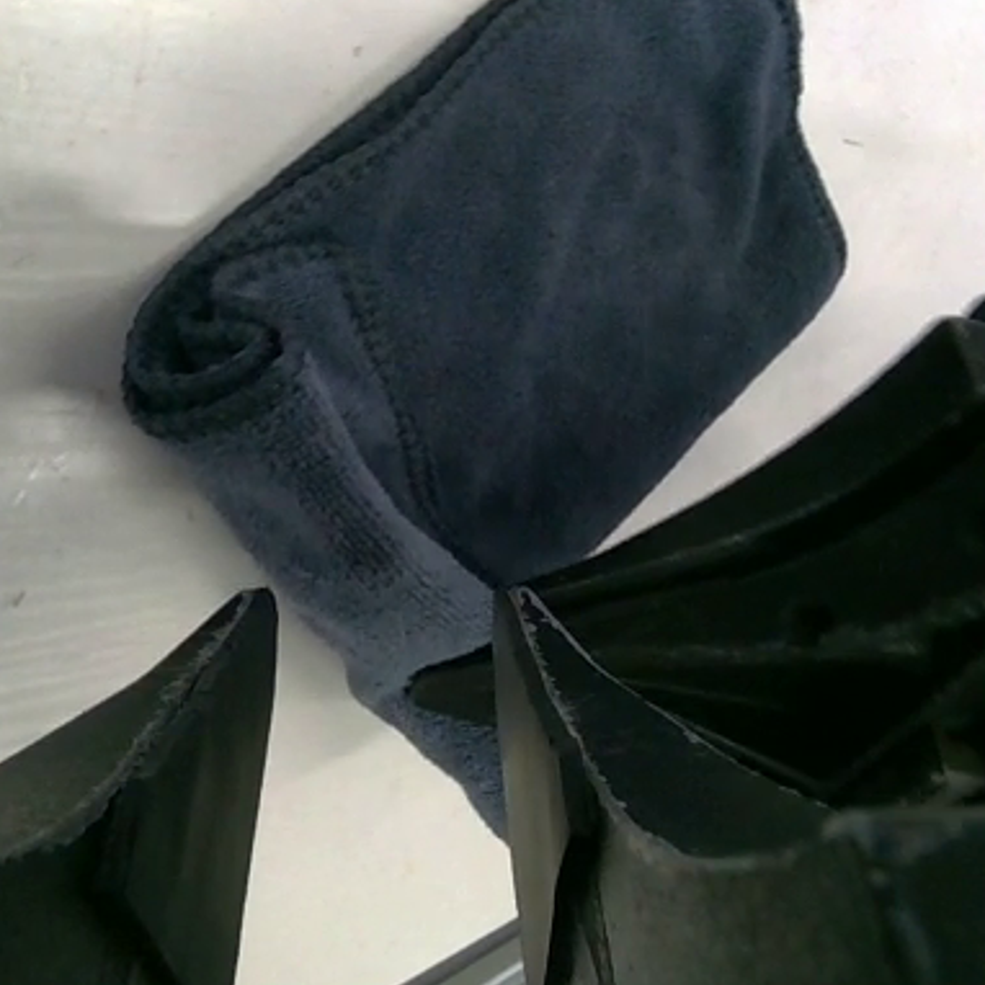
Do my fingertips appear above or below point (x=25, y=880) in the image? Above
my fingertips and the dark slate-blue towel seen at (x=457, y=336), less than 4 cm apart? No
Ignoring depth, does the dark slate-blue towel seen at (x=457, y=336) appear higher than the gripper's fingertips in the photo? Yes
